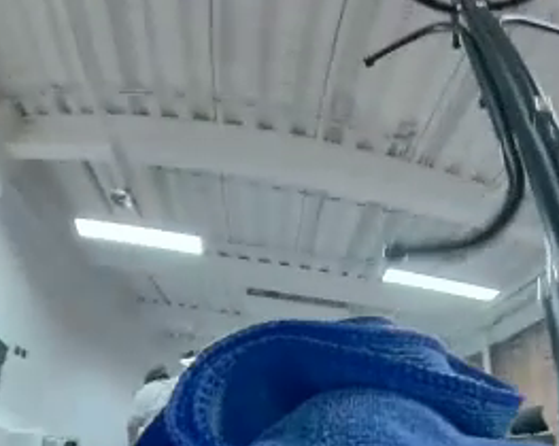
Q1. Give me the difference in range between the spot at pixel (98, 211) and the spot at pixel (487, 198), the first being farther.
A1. Roughly 1.41 m

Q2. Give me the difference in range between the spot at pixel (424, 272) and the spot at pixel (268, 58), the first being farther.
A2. Roughly 0.50 m

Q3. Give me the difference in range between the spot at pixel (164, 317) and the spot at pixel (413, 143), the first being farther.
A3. Roughly 3.22 m

